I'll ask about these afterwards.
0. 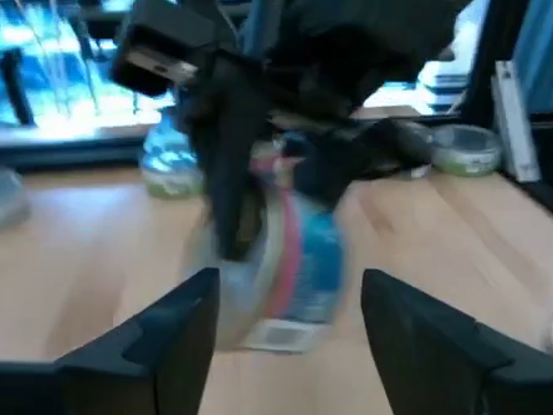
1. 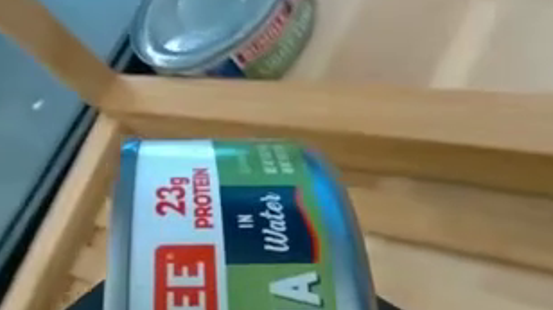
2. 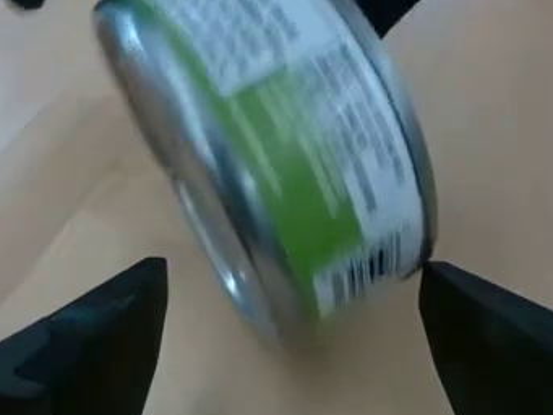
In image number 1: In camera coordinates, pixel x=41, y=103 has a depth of 1830 mm.
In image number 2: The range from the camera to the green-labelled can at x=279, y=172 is 82 mm.
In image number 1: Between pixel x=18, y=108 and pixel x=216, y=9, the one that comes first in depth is pixel x=216, y=9.
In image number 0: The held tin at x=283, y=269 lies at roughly 160 mm from the camera.
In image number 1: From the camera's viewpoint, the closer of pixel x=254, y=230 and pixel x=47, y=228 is pixel x=254, y=230.
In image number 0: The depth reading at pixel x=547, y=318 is 302 mm.
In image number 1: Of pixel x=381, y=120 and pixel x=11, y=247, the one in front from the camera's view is pixel x=381, y=120.
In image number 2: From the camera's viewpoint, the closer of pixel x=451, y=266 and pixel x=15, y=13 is pixel x=451, y=266.
